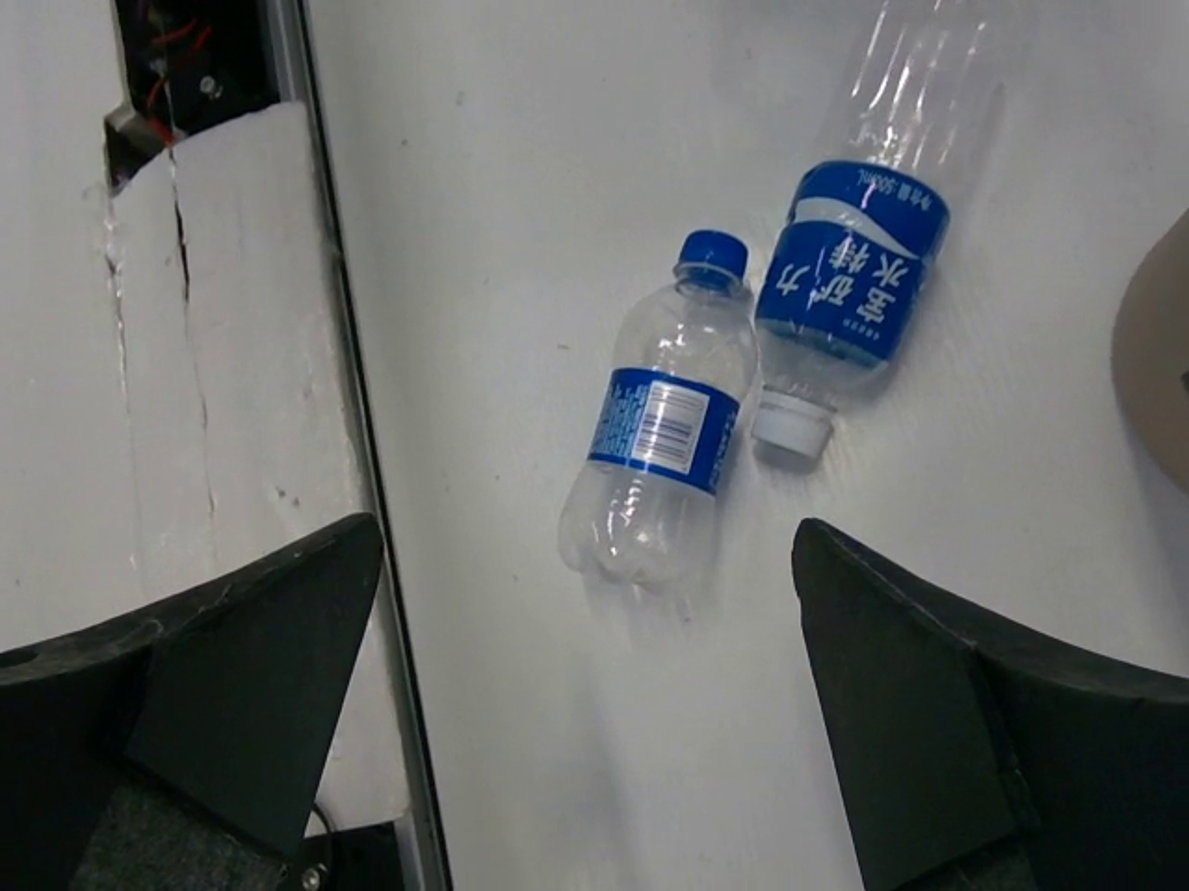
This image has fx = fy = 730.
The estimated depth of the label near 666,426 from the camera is 28.9 centimetres.
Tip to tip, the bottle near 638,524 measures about 15.4 centimetres.
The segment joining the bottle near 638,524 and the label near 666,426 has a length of 4.0 centimetres.
